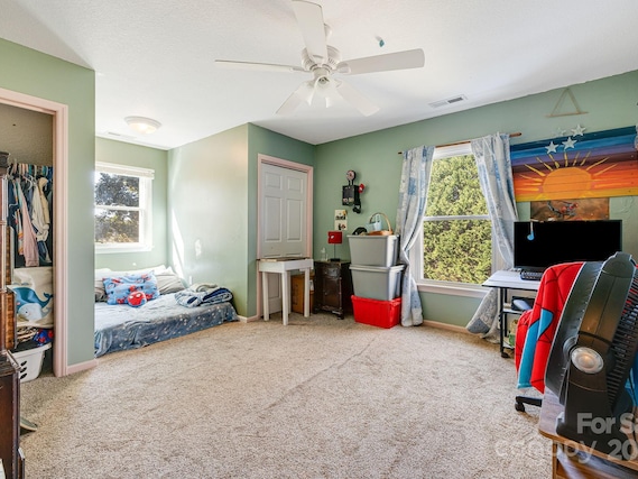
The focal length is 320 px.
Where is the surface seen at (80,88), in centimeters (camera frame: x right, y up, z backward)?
(-193, 123, -269)

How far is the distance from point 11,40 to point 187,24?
1.34m

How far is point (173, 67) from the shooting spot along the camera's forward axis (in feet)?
8.80

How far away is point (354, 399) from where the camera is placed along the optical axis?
2.13m

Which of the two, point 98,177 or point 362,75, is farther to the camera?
point 98,177

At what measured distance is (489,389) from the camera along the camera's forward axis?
222 centimetres

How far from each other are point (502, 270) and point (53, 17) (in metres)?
4.02

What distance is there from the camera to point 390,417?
6.30 feet

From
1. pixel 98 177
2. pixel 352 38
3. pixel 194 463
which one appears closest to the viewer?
pixel 194 463

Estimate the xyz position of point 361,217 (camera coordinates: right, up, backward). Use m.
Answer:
(0.60, 0.31, -4.37)

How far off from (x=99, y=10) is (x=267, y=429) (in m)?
2.71

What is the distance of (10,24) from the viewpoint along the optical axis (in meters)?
2.18

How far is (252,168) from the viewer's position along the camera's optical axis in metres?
4.04

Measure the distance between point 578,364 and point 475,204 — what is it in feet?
9.88

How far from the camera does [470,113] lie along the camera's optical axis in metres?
3.41

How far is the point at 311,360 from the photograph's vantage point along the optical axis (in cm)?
279

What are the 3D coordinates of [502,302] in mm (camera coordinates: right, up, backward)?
(1613, -550, -2712)

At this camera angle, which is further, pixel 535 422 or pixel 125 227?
pixel 125 227

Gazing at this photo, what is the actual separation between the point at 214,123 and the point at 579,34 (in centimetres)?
362

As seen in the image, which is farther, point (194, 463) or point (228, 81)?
point (228, 81)

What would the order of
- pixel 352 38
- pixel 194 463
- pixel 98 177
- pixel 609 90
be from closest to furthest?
1. pixel 194 463
2. pixel 352 38
3. pixel 609 90
4. pixel 98 177

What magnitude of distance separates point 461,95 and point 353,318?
2.82 meters

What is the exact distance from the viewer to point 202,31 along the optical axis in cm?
220
